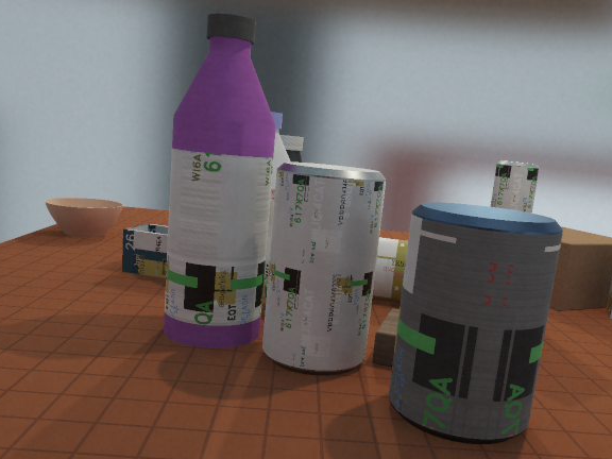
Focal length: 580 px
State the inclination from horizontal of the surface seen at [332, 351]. 90°
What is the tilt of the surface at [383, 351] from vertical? 0°
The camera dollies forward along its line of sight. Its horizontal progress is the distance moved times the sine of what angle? 81°
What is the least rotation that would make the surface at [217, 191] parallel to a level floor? 90°
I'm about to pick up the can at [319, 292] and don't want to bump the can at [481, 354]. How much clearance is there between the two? 3 cm
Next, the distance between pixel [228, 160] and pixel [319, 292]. 10 cm
